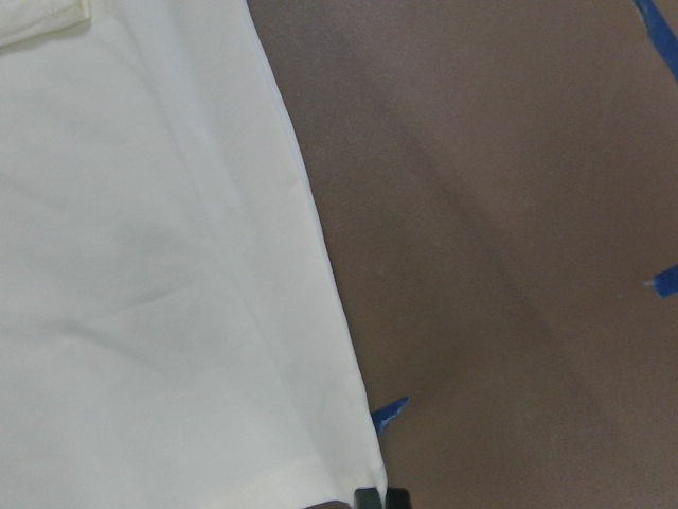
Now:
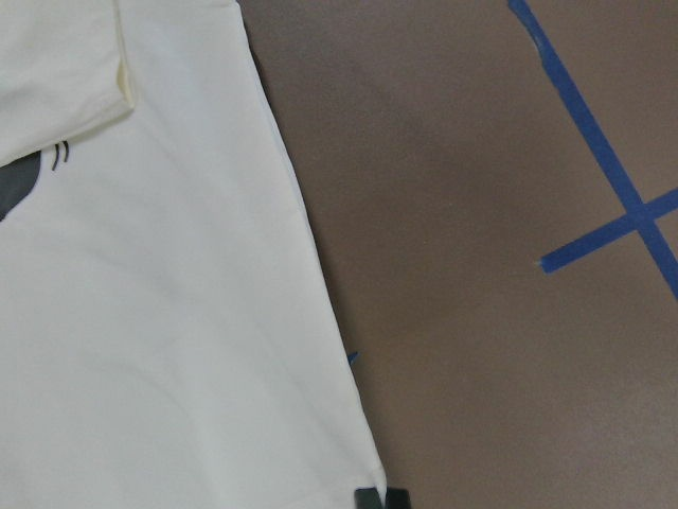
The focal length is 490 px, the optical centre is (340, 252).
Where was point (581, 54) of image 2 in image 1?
out of view
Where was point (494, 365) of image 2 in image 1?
[593, 418]
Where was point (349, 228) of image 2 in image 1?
[399, 233]
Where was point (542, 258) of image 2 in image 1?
[657, 276]
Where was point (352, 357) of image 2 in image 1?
[402, 404]
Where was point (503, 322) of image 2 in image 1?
[605, 361]
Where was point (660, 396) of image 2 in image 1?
out of view
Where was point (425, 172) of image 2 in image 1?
[499, 163]
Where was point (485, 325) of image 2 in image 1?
[581, 364]
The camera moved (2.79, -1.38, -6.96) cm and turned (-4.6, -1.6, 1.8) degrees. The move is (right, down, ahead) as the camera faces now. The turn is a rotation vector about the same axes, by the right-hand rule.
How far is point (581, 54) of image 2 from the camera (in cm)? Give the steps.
Same point in image 1: out of view, so can't triangulate
Depth: about 27.7 cm
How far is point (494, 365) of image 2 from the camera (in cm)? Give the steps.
Same point in image 1: (593, 418)
Lens distortion: small
With the camera's turn undone = (593, 418) rotated by (4.6, 1.6, -1.8) degrees = (609, 369)
Parallax in x = 609 - 494 = 115 px
Pixels from centre = 609 - 340 = 269 px
Depth = (focal length * move right - pixels from centre * move ahead) / parallax = (490 * 2.79 - 269 * (-6.96)) / 115 = (1367.1 - (-1872.24)) / 115 = 3239.34 / 115 = 28.2 cm
